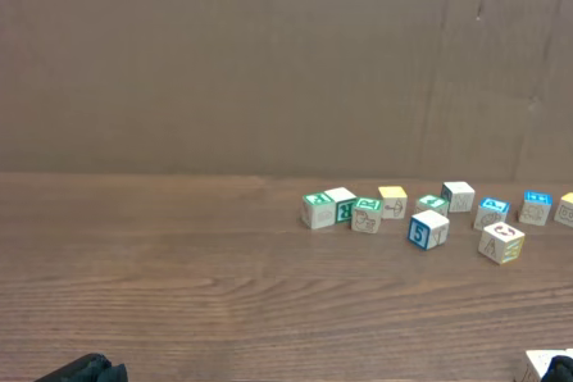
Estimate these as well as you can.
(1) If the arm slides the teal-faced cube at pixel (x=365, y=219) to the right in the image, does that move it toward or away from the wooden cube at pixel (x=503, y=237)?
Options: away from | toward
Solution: toward
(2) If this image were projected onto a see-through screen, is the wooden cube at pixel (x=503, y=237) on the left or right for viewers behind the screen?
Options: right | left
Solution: left
